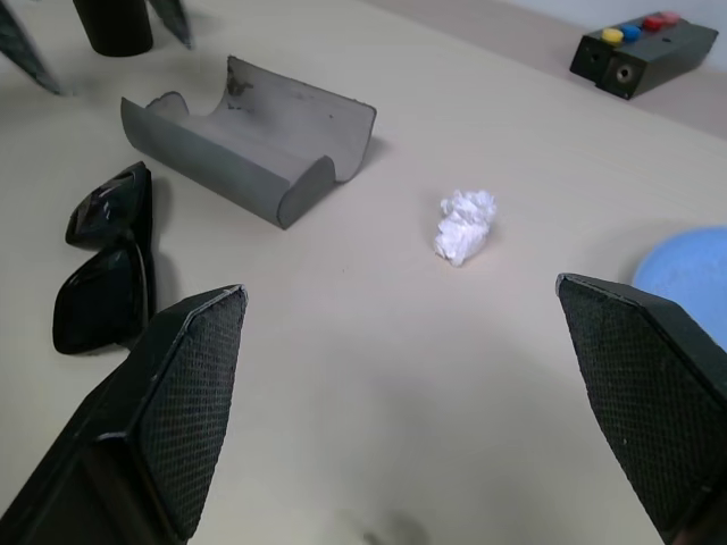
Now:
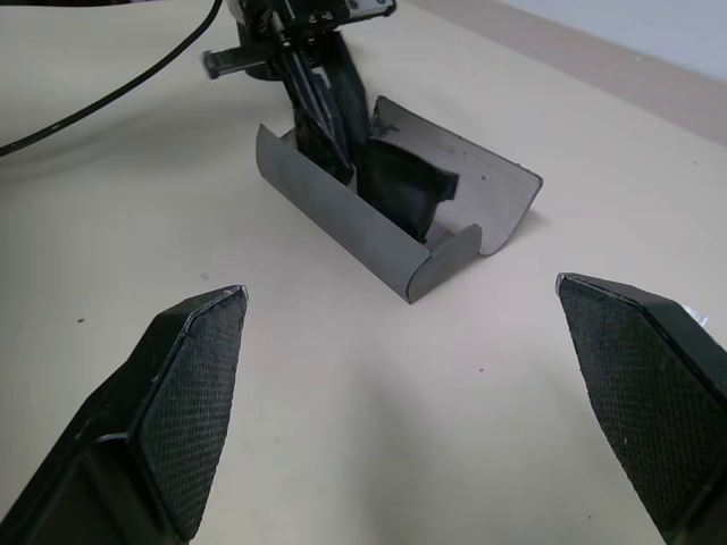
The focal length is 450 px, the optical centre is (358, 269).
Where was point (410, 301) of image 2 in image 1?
[283, 227]
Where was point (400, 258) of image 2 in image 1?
[266, 192]
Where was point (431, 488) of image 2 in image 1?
[311, 352]
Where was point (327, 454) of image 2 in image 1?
hidden
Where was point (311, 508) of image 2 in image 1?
hidden
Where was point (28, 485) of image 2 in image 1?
on the gripper
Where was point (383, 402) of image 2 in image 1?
[268, 304]
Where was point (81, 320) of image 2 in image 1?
out of view
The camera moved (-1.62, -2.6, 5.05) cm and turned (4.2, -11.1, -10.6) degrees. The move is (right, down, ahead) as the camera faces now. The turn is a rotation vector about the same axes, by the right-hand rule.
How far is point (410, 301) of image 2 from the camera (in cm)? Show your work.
In image 1: (283, 227)
Lens distortion: small
Without the rotation = (283, 227) rotated by (-4.2, 11.1, 10.6) degrees = (376, 255)
Shift in y = 255 − 301 = -46 px
Pixels from centre = 255 − 269 = -14 px
Depth = (focal length × move down − pixels from centre × move ahead) ÷ shift = (450 × (-2.6) − (-14) × 5.05) ÷ (-46) = (-1170 − (-70.7)) ÷ (-46) = -1099.3 ÷ (-46) = 23.9 cm
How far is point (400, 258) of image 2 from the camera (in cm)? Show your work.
In image 1: (266, 192)
Lens distortion: small
Without the rotation = (266, 192) rotated by (-4.2, 11.1, 10.6) degrees = (367, 219)
Shift in y = 219 − 258 = -39 px
Pixels from centre = 219 − 269 = -50 px
Depth = (focal length × move down − pixels from centre × move ahead) ÷ shift = (450 × (-2.6) − (-50) × 5.05) ÷ (-39) = (-1170 − (-252.5)) ÷ (-39) = -917.5 ÷ (-39) = 23.5 cm
